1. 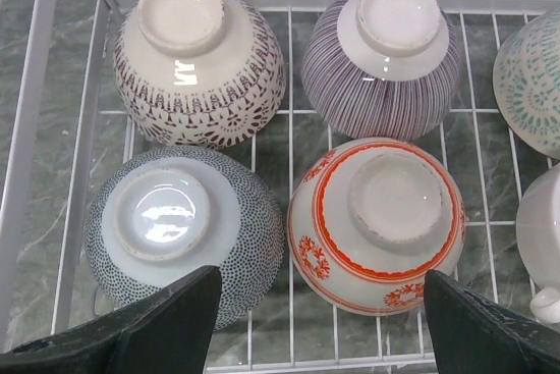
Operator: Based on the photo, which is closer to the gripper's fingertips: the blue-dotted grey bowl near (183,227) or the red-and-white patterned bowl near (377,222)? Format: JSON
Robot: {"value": "red-and-white patterned bowl"}
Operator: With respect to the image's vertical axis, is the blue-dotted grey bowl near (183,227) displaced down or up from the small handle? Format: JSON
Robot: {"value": "up"}
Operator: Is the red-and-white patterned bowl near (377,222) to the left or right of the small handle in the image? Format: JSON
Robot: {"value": "left"}
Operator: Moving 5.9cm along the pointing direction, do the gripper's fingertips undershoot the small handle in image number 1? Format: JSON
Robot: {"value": false}
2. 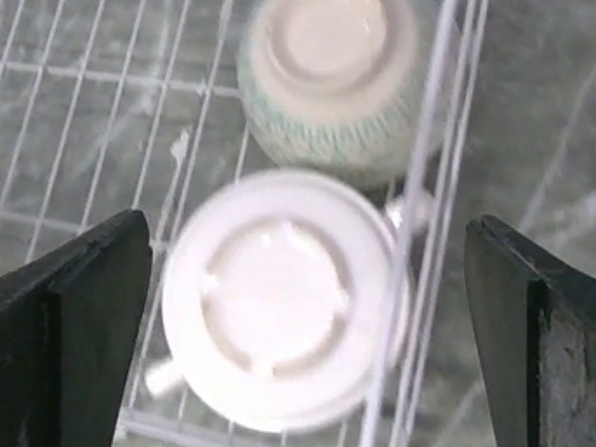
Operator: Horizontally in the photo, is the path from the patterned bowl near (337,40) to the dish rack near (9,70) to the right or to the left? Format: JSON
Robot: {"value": "left"}
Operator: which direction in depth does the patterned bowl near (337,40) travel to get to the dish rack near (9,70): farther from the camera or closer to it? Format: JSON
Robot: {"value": "farther"}
